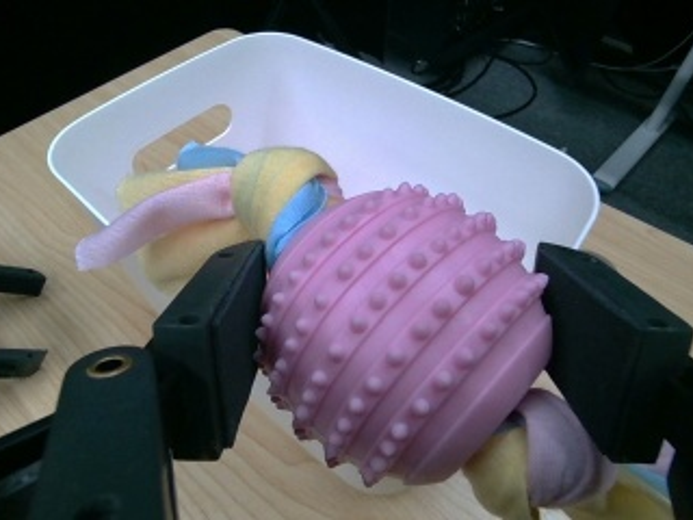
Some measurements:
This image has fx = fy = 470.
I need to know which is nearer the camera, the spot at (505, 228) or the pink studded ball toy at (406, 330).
The pink studded ball toy at (406, 330) is closer to the camera.
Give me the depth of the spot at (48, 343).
It's 0.351 m away.
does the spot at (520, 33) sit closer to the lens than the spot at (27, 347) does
No
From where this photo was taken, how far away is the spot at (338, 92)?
It's about 0.323 m away.
